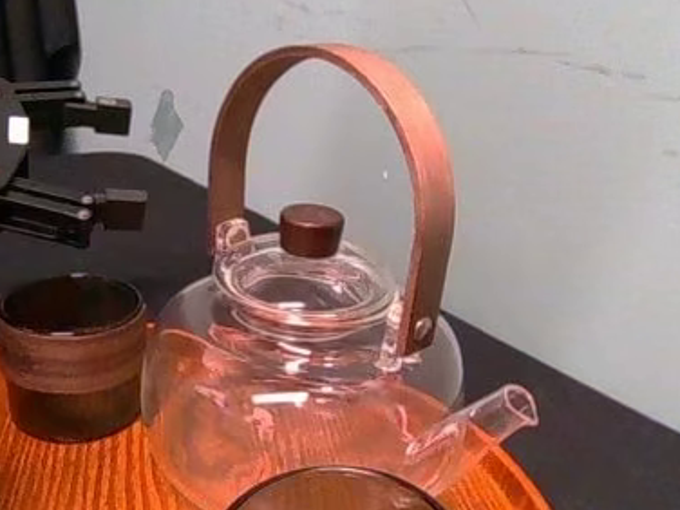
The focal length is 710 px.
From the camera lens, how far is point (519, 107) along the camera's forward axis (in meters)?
0.46

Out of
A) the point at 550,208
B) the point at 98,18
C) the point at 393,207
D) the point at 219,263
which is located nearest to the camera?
the point at 219,263

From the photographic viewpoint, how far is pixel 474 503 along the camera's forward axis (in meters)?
0.32

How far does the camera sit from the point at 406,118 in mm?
247

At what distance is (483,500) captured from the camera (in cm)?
31.8

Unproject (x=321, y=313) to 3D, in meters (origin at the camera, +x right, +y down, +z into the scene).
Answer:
(-0.008, 0.023, 0.276)

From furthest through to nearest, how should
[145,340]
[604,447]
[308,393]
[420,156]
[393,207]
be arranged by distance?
[393,207] > [604,447] > [145,340] > [308,393] > [420,156]

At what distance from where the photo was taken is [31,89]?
1.240ft

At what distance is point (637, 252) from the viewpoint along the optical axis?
41.1cm

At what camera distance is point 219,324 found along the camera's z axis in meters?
0.29

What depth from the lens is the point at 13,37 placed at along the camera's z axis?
95.9cm

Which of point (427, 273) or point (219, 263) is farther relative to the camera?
point (219, 263)

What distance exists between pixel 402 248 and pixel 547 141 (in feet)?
0.49

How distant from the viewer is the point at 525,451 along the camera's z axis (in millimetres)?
362

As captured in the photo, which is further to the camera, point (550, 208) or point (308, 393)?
point (550, 208)

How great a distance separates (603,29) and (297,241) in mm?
235

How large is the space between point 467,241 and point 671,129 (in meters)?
0.16

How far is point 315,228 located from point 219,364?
66 mm

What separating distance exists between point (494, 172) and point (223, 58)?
34.7 centimetres

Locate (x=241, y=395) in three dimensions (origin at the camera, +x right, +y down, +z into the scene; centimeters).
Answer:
(-3.8, 5.4, 27.0)

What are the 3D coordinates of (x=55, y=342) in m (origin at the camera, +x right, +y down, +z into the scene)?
(-0.126, 0.039, 0.309)

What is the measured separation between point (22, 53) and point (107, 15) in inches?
5.92

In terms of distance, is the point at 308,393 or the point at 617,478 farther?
the point at 617,478
